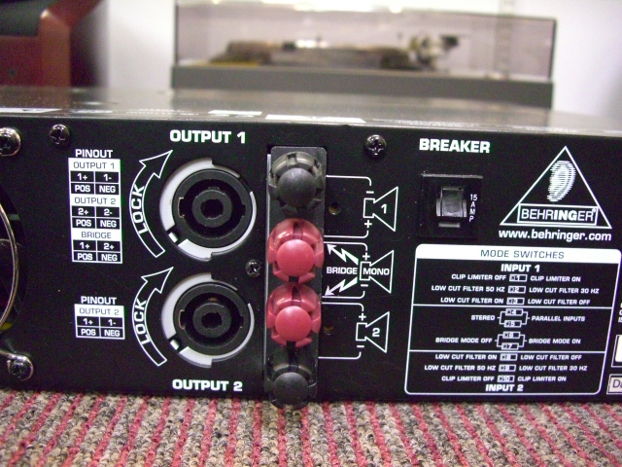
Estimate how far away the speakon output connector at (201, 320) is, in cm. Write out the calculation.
Opposite edges: (174, 287), (237, 353)
True span ≈ 3.0 cm
Span in the image = √((237 - 174)² + (353 - 287)²) = 91 px
Focal length ≈ 680 px
Depth = focal length · true span / span in the image = 680 · 3.0 / 91 = 22.4 cm
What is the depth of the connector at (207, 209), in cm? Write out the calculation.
Opposite edges: (206, 158), (206, 261)
True span ≈ 3.2 cm
Span in the image = 261 - 158 = 103 px
Depth = focal length · true span / span in the image = 680 · 3.2 / 103 = 21.1 cm
